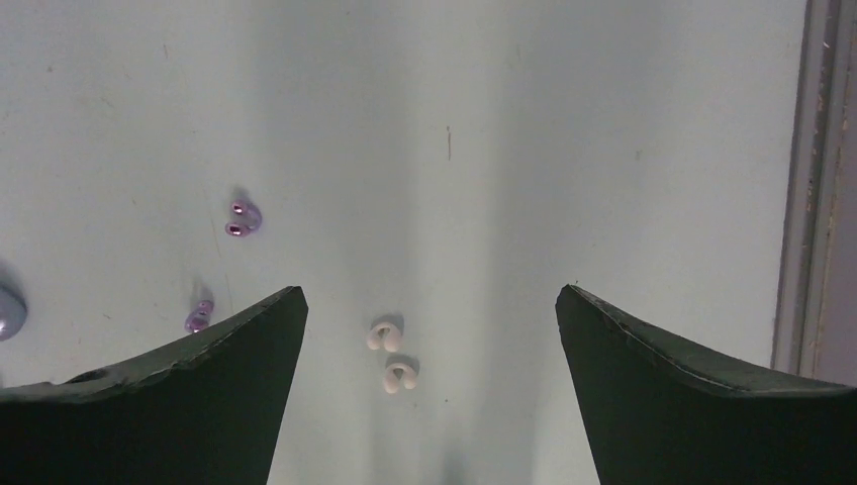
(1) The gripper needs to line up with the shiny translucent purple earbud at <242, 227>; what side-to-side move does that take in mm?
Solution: 155 millimetres to the left
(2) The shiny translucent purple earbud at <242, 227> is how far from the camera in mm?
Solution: 353 millimetres
